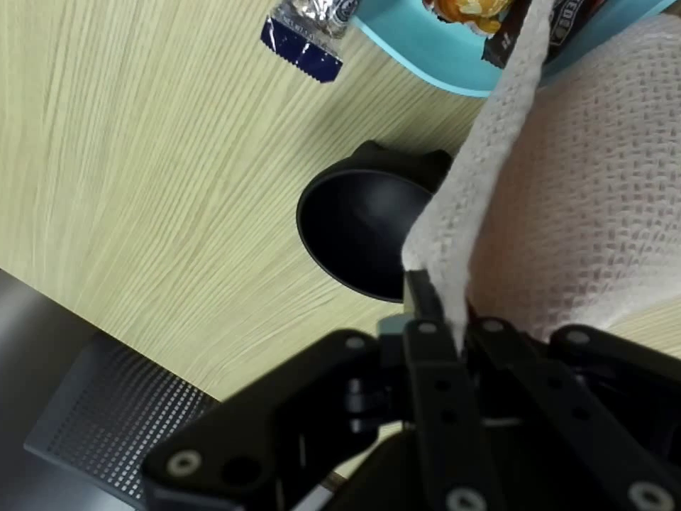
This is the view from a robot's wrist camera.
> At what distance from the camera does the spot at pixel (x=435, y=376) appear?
3.9 in
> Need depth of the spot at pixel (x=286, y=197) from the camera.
17.2 in
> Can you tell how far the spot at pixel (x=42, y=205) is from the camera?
23.1 in
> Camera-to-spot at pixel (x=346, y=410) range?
4.7 in
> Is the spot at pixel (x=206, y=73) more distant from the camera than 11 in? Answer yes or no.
yes
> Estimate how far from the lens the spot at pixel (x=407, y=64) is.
11.1 in
